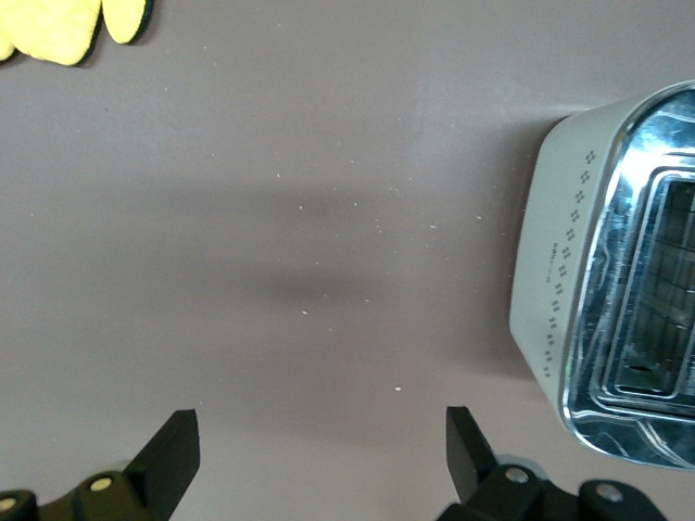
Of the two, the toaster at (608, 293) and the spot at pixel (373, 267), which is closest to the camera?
toaster at (608, 293)
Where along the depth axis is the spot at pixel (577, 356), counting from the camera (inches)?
10.9
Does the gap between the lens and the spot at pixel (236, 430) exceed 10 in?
yes
